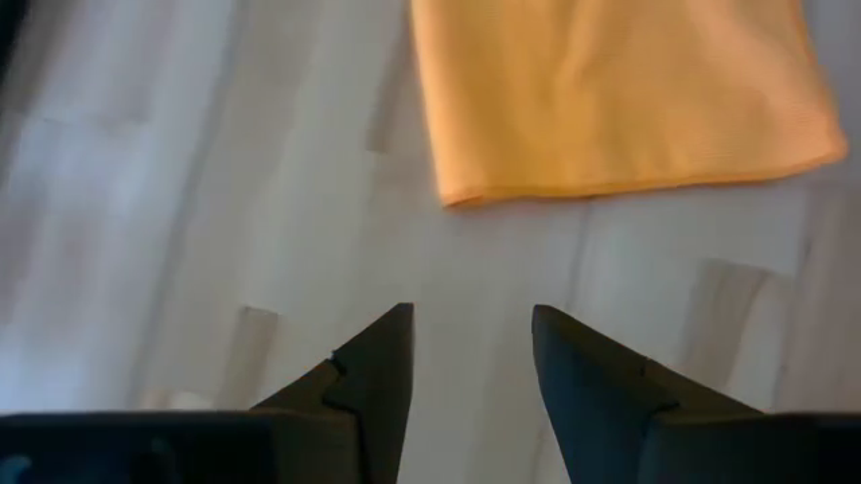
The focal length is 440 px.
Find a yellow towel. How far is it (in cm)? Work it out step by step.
Pixel: (599, 96)
Endpoints: (425, 102), (820, 76)
Size in the image = √((820 - 425)² + (102 - 76)²) = 396 px
Real size ≈ 19.3 cm
Depth = focal length × real size / size in the image = 440 × 19.3 / 396 = 21.4 cm
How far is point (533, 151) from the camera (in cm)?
21.6
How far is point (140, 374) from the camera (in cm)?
22.9
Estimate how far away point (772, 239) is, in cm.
20.4
